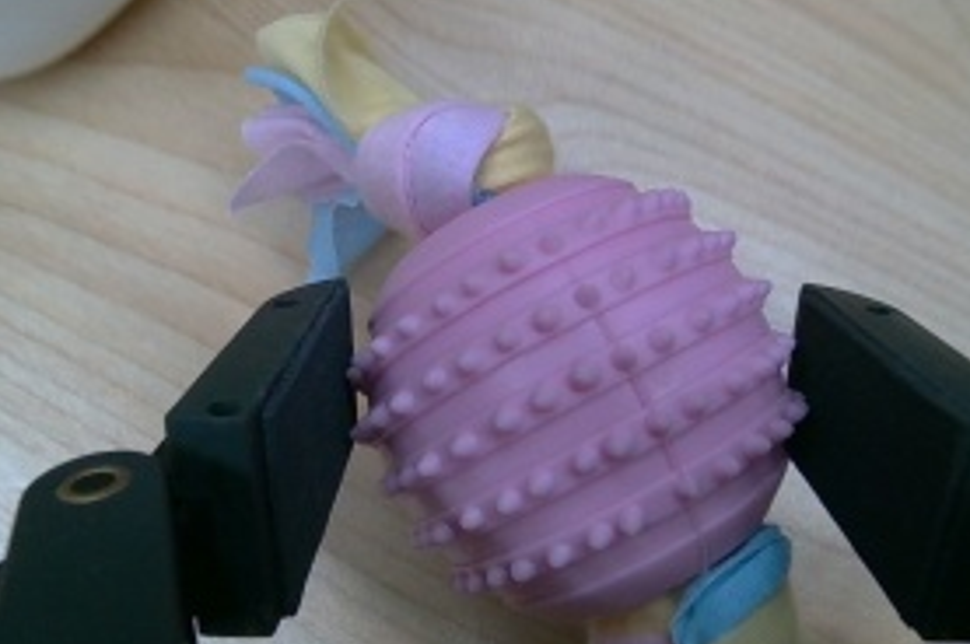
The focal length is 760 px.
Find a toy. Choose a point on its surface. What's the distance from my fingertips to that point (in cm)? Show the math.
Where the fingertips would meet: pixel (570, 355), depth ≈ 11.2 cm
Toy: pixel (586, 407), depth ≈ 7.9 cm
Forward = object depth − fingertip depth = 7.9 − 11.2 = -3.3 cm
Right of the fingertips ≈ -0.1 cm
Down from the fingertips ≈ 0.3 cm
Distance = √(forward² + right² + down²) = √((-3.3)² + (-0.1)² + 0.3²) = 3.3 cm
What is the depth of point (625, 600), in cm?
8.2
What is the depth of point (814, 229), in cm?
15.1
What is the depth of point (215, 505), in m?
0.070
